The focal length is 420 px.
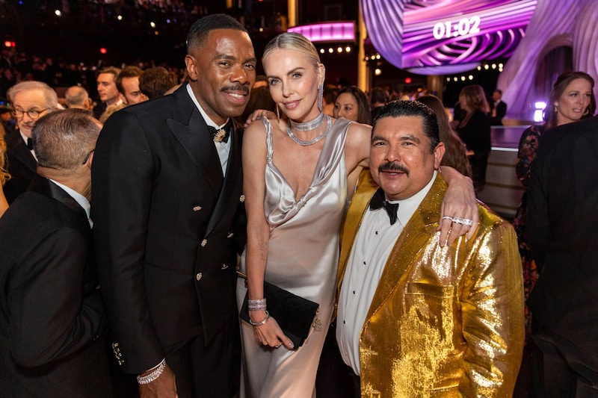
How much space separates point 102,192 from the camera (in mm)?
1448

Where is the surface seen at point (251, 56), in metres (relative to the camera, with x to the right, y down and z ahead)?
(-0.19, -0.58, 1.71)

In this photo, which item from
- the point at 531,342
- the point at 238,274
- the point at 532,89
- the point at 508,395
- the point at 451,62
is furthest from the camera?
the point at 451,62

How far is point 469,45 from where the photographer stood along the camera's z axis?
9.99 metres

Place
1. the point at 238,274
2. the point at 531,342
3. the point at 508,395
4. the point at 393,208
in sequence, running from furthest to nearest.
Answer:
1. the point at 531,342
2. the point at 238,274
3. the point at 393,208
4. the point at 508,395

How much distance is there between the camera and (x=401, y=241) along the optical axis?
1499mm

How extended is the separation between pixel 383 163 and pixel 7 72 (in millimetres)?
12115

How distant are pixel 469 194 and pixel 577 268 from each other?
0.71m

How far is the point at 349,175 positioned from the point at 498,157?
5.18 metres

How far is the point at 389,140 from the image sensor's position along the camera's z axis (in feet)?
4.92

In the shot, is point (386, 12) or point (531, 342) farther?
point (386, 12)

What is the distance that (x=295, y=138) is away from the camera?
186cm

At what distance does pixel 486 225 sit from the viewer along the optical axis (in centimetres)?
137

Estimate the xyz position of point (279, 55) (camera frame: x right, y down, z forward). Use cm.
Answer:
(-8, -57, 169)

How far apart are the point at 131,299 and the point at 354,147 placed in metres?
1.07

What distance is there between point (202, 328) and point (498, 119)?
29.2 ft

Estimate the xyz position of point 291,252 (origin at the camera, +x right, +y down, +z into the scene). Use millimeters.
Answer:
(-35, 240, 1881)

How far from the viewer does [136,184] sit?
1461 millimetres

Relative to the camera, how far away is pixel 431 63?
36.2ft

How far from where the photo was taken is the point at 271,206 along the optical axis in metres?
1.84

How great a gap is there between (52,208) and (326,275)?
1125 millimetres

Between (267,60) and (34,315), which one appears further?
(267,60)

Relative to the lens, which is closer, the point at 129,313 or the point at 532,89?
the point at 129,313
